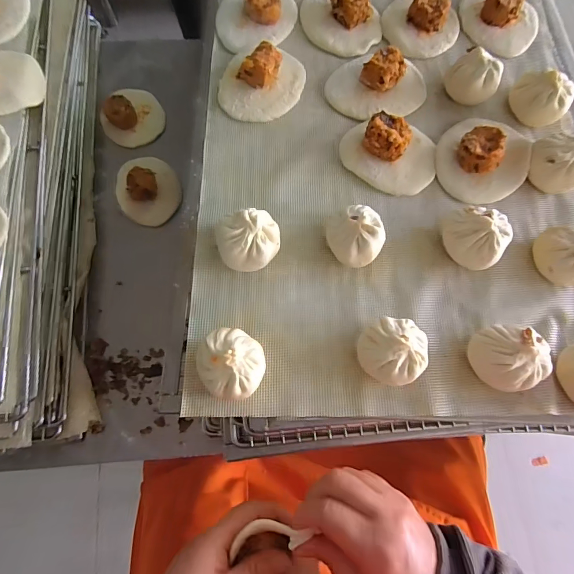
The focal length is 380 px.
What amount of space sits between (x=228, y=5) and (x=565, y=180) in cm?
40.2

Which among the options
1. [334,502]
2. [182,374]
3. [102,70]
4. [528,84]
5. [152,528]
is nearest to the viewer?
[334,502]

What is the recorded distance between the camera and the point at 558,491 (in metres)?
1.203

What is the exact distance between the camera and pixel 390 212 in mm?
371

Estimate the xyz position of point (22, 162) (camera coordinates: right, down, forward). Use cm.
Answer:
(-28.9, -13.5, 40.7)

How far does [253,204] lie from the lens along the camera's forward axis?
1.198 feet

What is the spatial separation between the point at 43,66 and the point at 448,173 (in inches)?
19.48

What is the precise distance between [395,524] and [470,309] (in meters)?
0.190

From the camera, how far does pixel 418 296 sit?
343mm

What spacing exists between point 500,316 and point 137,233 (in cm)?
43.2

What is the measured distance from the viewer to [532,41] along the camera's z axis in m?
0.446

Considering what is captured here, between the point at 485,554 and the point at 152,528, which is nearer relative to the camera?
the point at 485,554

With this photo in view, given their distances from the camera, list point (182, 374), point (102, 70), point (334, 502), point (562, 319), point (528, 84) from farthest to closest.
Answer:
1. point (102, 70)
2. point (528, 84)
3. point (562, 319)
4. point (182, 374)
5. point (334, 502)

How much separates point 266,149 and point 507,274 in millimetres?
261

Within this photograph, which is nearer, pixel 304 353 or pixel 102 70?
pixel 304 353

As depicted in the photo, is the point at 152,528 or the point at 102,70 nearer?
the point at 152,528

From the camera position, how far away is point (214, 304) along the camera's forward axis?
1.084ft

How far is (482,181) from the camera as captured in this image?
0.381 meters

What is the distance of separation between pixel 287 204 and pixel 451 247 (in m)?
0.157

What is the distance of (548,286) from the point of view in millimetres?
352

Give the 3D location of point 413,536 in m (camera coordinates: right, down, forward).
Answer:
(0.085, 0.169, 0.254)

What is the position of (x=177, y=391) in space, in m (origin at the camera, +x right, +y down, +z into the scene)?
(-0.091, 0.087, 0.309)

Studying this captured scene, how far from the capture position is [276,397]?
310 mm
